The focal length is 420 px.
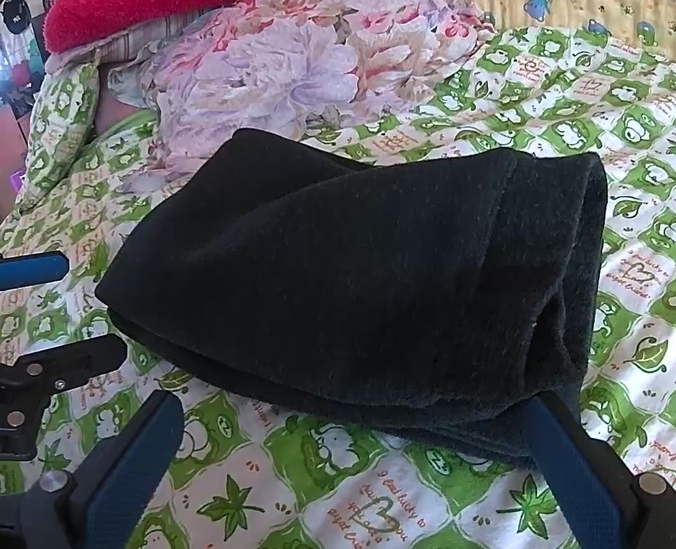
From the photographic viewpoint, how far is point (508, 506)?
13.4 cm

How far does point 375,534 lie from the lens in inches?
5.47

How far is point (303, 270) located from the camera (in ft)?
0.514

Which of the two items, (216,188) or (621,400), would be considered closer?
(621,400)

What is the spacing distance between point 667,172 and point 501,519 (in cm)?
26.6

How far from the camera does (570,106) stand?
30.7 cm

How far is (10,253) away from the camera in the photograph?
1.178ft

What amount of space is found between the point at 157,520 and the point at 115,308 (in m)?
0.111

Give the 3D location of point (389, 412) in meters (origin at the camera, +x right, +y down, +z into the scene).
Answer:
(0.018, 0.051, 0.146)

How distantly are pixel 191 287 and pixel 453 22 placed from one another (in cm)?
41.3

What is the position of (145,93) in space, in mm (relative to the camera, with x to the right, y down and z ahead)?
(-238, -221, 438)

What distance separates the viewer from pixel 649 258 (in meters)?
0.196

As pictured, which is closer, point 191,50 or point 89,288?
point 89,288

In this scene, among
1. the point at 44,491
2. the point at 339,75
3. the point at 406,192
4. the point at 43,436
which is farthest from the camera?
the point at 339,75

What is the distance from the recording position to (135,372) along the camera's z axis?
215 millimetres

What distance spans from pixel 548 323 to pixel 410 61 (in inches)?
14.81

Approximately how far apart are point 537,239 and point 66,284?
31.9 cm

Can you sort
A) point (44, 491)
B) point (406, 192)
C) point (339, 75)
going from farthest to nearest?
point (339, 75) → point (406, 192) → point (44, 491)

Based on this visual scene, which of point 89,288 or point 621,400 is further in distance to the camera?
point 89,288

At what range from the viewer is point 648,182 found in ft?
0.760

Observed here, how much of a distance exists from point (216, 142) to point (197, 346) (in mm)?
264

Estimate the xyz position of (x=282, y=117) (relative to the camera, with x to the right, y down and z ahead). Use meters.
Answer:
(-0.057, -0.157, 0.396)

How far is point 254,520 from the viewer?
0.148 m
